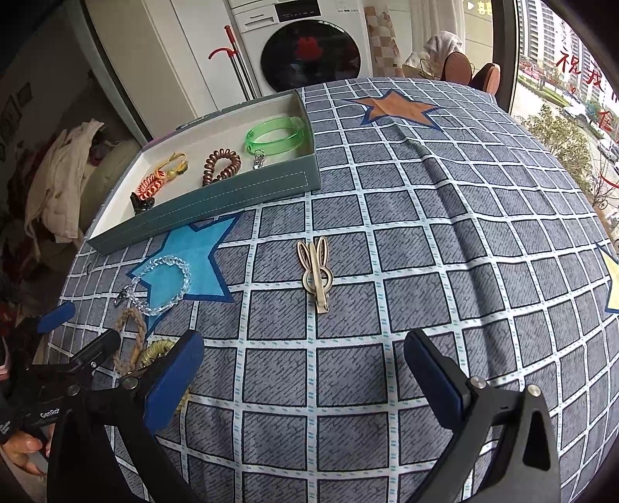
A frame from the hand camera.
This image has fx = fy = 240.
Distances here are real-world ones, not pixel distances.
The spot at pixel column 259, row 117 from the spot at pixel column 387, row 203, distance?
Estimated: 261 millimeters.

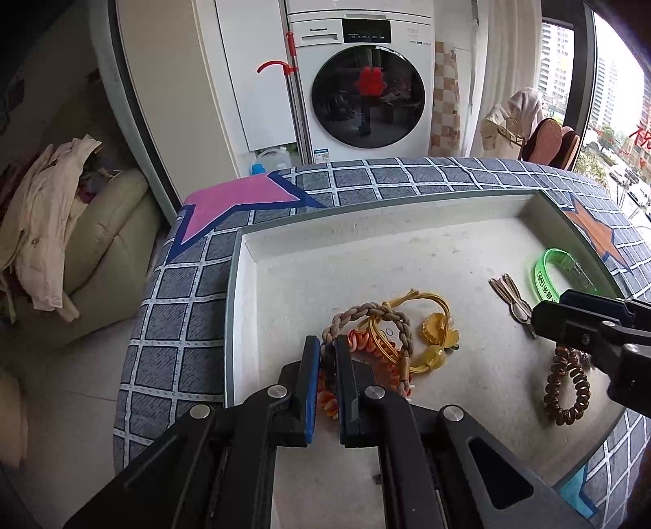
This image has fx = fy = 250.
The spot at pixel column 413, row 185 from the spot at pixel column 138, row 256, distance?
Estimated: 840 millimeters.

